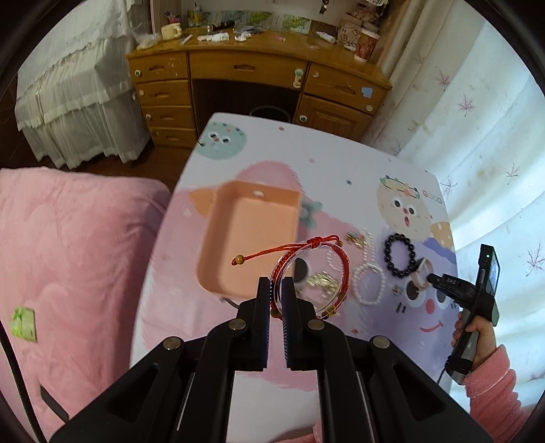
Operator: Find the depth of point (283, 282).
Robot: 11.2 cm
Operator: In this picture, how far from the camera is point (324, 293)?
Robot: 31.3 cm
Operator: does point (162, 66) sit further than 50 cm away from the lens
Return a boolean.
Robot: True
